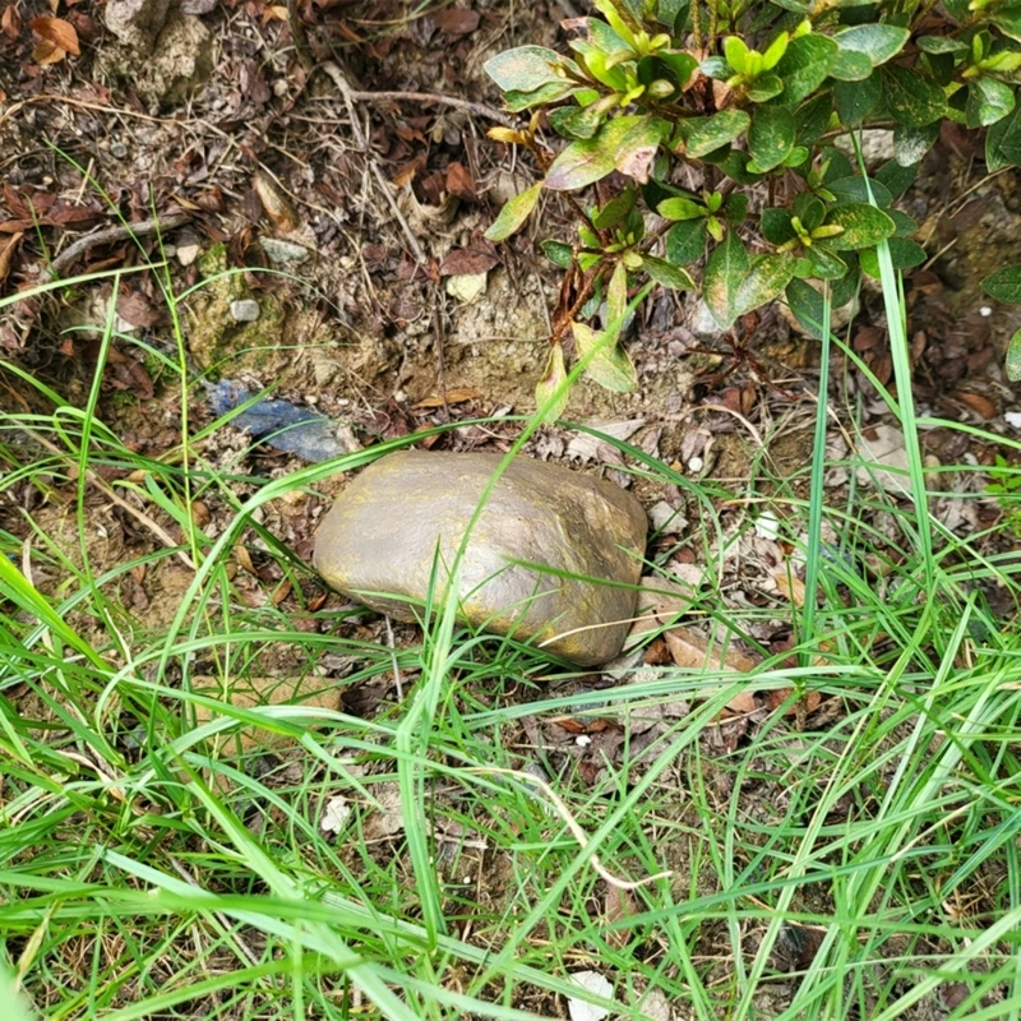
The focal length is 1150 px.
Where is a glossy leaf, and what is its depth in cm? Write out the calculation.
Location: (725, 280)
Opposite edges: (720, 327), (731, 231)
Span in the image = sqrt((731 - 720)^2 + (327 - 231)^2) = 97 px
Physical span: about 4.0 cm
Depth = focal length * physical span / span in the image = 1150 * 4.0 / 97 = 47.4 cm
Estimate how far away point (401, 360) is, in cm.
63.4
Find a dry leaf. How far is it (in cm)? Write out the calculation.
Location: (451, 398)
Opposite edges: (415, 405), (480, 393)
Span in the image = sqrt((480 - 415)^2 + (405 - 393)^2) = 66 px
Physical span: about 3.6 cm
Depth = focal length * physical span / span in the image = 1150 * 3.6 / 66 = 62.7 cm
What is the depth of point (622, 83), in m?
0.431
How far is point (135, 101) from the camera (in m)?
0.592
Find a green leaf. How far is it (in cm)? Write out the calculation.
Location: (591, 156)
Opposite edges: (549, 188), (647, 118)
Span in the image = sqrt((647 - 549)^2 + (188 - 118)^2) = 120 px
Physical span: about 4.6 cm
Depth = focal length * physical span / span in the image = 1150 * 4.6 / 120 = 44.1 cm
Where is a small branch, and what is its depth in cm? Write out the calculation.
Location: (438, 101)
Opposite edges: (352, 92), (516, 121)
Span in the image = sqrt((516 - 352)^2 + (121 - 92)^2) = 167 px
Physical span: about 8.6 cm
Depth = focal length * physical span / span in the image = 1150 * 8.6 / 167 = 59.2 cm
